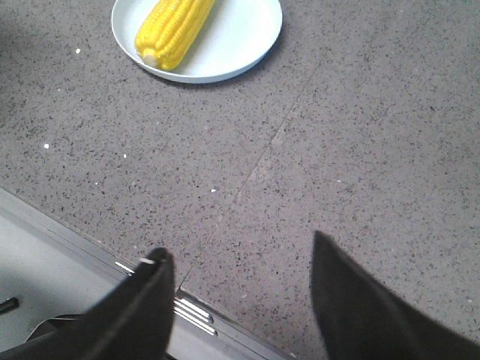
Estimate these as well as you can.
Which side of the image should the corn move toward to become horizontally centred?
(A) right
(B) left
A
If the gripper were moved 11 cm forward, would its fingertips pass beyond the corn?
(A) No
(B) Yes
A
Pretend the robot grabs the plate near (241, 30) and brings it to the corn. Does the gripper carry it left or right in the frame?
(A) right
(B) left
B
